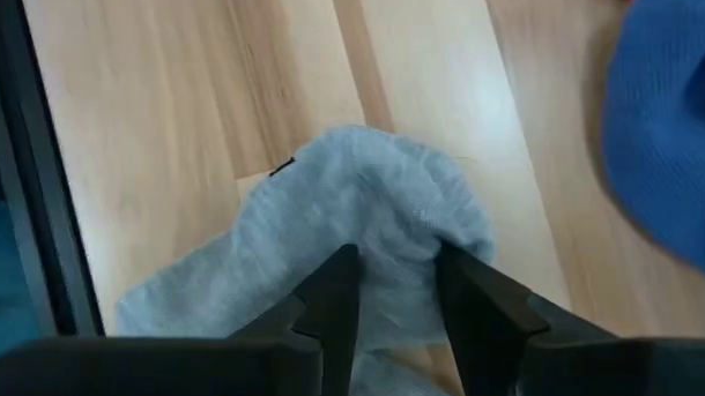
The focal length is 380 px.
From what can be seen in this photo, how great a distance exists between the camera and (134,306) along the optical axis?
0.11 meters

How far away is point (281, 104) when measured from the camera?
107 mm

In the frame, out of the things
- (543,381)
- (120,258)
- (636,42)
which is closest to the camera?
(543,381)

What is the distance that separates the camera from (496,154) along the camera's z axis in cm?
9.9

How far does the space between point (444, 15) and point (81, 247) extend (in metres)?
0.13

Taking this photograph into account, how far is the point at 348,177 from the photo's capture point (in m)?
0.10

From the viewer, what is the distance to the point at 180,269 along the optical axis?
107 mm

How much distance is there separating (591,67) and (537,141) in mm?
24

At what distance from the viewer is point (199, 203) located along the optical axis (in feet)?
0.36

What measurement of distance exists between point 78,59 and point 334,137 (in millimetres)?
84

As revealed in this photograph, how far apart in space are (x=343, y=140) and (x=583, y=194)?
64mm

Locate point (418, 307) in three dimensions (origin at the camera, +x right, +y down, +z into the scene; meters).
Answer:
(0.018, 0.030, 0.101)

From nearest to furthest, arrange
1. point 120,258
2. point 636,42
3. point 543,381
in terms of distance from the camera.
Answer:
point 543,381 < point 636,42 < point 120,258

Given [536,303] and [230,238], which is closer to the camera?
[536,303]

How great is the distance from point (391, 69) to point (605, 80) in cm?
5.7

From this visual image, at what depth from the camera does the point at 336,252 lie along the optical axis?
0.324ft

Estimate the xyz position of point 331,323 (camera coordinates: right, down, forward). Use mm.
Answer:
(-4, 23, 68)

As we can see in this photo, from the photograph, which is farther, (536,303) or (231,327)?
(231,327)

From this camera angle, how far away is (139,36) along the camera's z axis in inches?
4.41

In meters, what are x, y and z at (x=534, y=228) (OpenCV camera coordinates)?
(0.048, 0.008, 0.097)

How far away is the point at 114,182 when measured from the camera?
0.371 feet

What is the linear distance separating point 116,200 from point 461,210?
10.0 cm

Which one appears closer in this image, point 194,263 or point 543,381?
point 543,381
